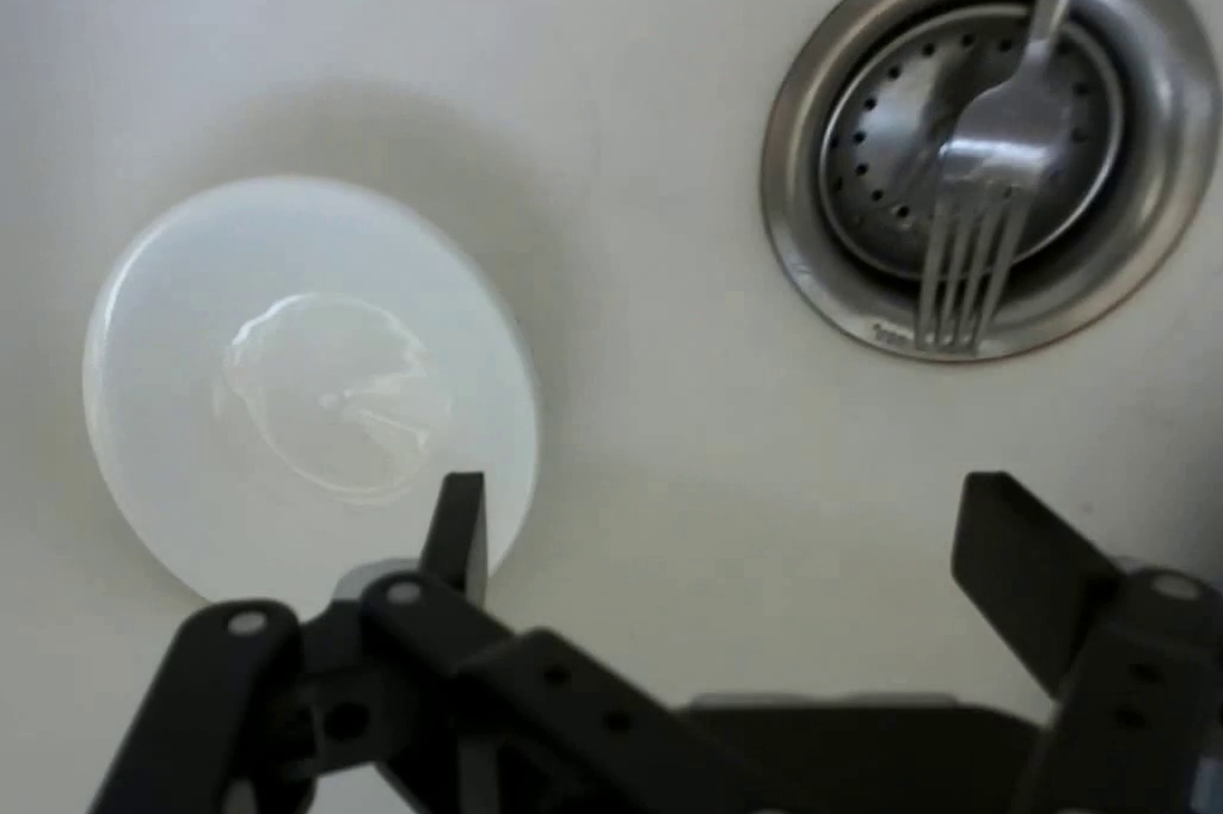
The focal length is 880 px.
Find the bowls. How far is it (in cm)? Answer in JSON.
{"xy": [301, 386], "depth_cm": 28.6}
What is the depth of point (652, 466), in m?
0.281
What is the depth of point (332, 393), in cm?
28.5
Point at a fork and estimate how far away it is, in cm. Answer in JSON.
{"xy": [995, 146], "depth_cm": 24.3}
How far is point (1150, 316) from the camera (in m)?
0.245
